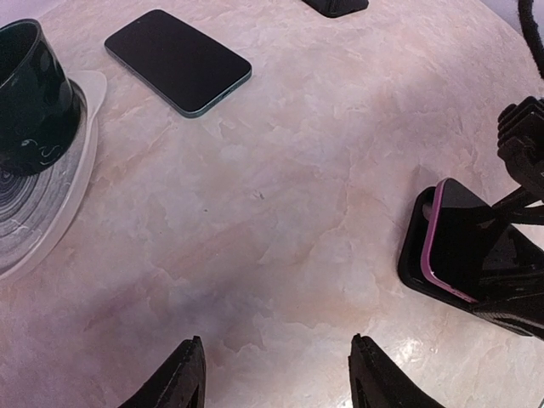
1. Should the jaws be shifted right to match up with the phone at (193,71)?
no
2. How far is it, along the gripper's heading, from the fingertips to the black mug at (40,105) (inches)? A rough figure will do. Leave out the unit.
4
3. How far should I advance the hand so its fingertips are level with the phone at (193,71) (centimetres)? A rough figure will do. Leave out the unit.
18
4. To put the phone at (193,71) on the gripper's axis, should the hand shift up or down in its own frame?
up
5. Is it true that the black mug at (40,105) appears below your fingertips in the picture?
no
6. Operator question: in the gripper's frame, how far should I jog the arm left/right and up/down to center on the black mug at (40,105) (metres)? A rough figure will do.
left 0.15, up 0.08
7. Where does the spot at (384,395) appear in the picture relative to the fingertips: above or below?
below
